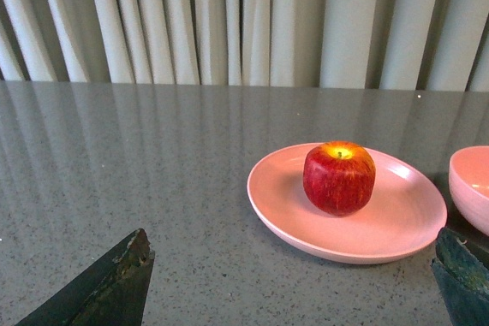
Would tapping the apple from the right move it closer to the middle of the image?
yes

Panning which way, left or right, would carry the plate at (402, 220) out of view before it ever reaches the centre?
left

